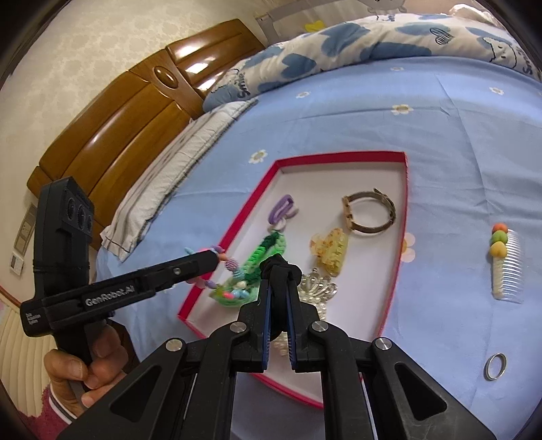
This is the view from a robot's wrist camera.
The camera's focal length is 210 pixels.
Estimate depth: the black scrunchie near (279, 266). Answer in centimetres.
About 13.9 centimetres.

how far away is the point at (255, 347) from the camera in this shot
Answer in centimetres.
About 7.1 centimetres.

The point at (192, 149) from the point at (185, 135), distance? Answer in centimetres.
About 21.1 centimetres.

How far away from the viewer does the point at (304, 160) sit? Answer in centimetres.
About 31.7 centimetres.

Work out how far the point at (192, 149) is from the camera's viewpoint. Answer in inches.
About 24.3 inches.

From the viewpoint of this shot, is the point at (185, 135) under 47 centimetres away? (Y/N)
N.

